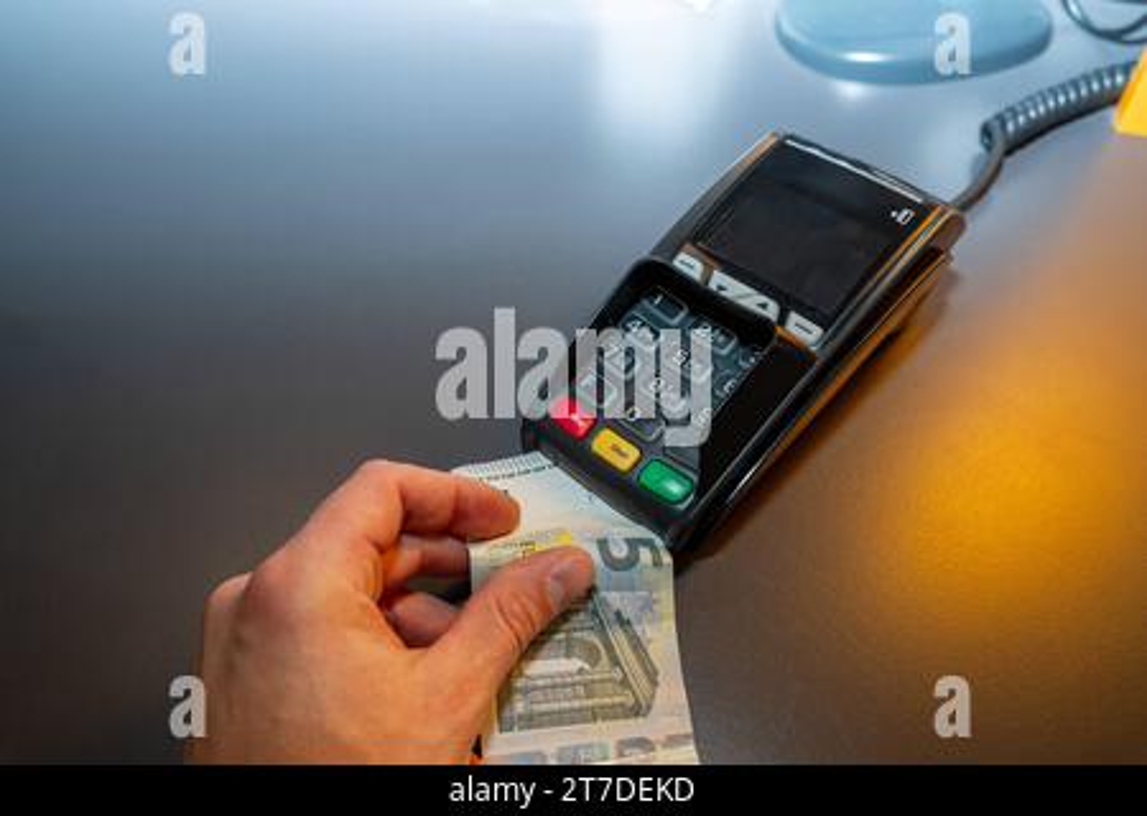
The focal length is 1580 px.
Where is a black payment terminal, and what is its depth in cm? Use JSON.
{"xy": [737, 330], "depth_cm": 57.1}
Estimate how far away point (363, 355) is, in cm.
59.6
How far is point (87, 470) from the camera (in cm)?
56.0
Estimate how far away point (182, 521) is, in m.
0.548
